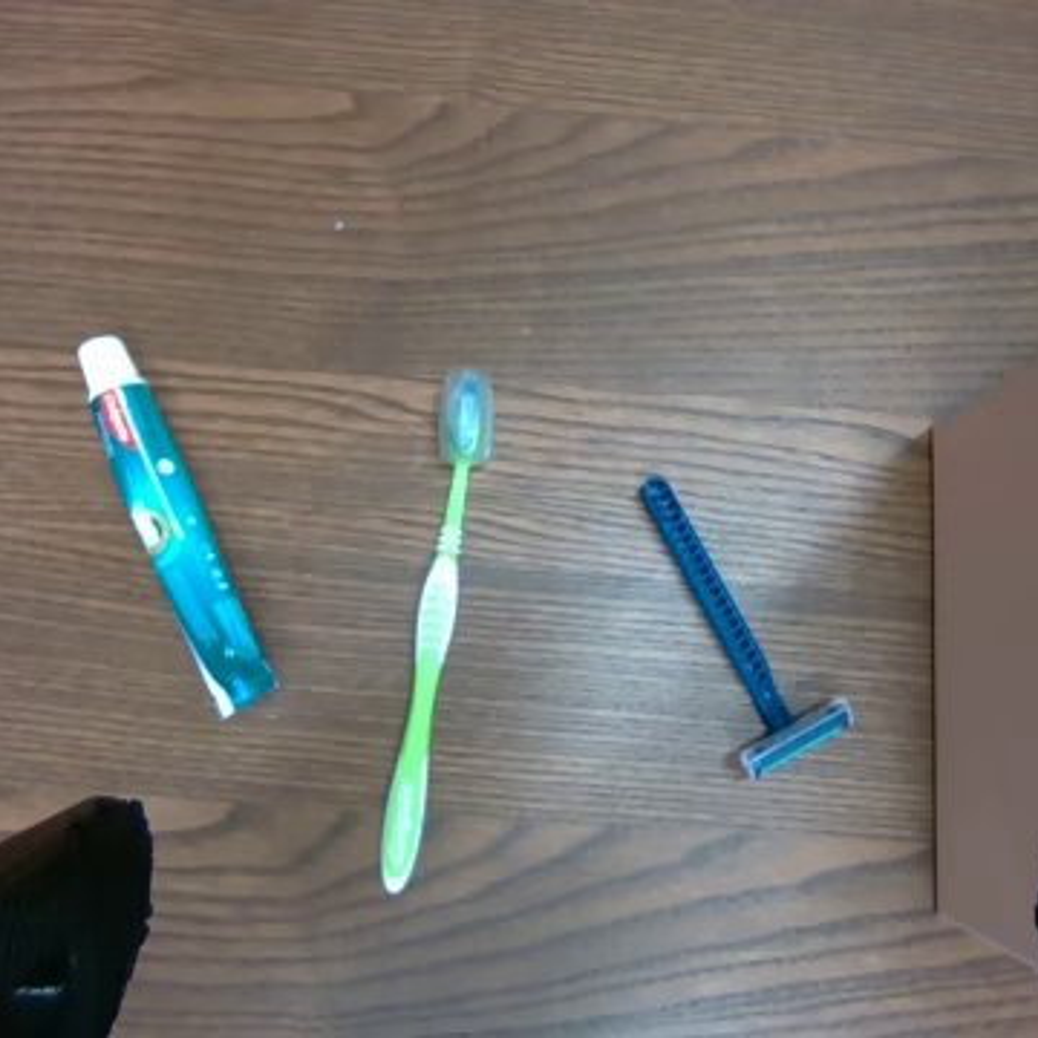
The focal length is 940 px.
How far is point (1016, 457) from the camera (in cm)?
30.0
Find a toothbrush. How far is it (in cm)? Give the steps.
Pixel: (468, 387)
Edges: (401, 888), (474, 371)
Size in the image = √((474 − 401)² + (888 − 371)²) = 522 px
Physical size ≈ 18.3 cm
Distance = focal length × physical size ÷ size in the image = 940 × 18.3 ÷ 522 = 33.0 cm
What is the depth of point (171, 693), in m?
0.33
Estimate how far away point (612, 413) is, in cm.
36.5
